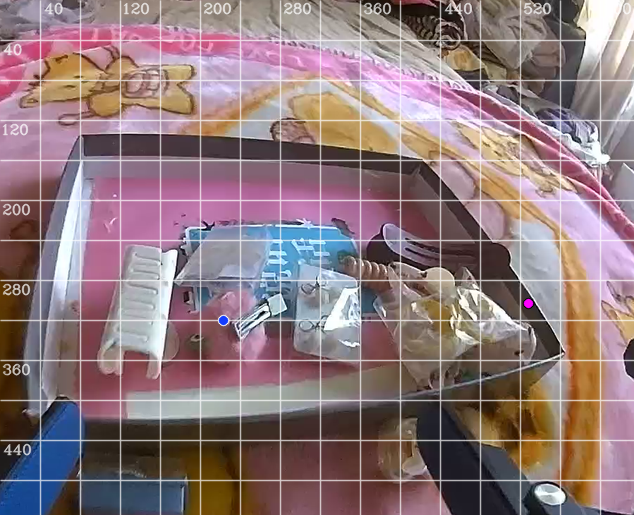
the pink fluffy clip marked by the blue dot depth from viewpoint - 20.1 cm
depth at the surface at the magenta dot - 28.3 cm
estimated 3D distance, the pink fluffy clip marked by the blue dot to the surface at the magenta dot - 21.3 cm
